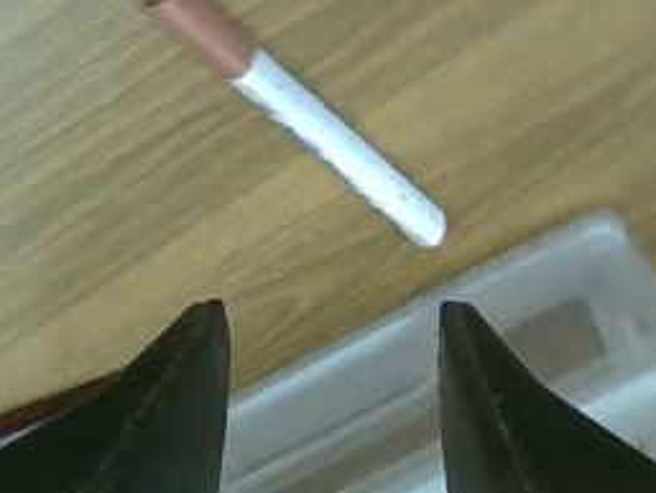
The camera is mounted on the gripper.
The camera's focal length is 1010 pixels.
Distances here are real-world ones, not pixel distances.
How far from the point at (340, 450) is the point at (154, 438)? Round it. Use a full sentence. In the real scene, the point at (154, 438) and the point at (340, 450) are separated by 21 centimeters, point to point.
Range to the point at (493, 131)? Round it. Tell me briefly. The point at (493, 131) is at a depth of 31 centimeters.
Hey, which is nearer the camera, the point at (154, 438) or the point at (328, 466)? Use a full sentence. Weighing the point at (154, 438) against the point at (328, 466) for camera distance, the nearer is the point at (154, 438).
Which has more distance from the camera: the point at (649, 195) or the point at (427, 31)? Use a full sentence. Checking the point at (427, 31) against the point at (649, 195), the farther from the camera turns out to be the point at (649, 195).
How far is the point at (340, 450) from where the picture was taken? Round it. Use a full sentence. The z-distance from the camera to the point at (340, 450) is 31 centimeters.
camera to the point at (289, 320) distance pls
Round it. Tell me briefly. The depth of the point at (289, 320) is 33 centimeters.
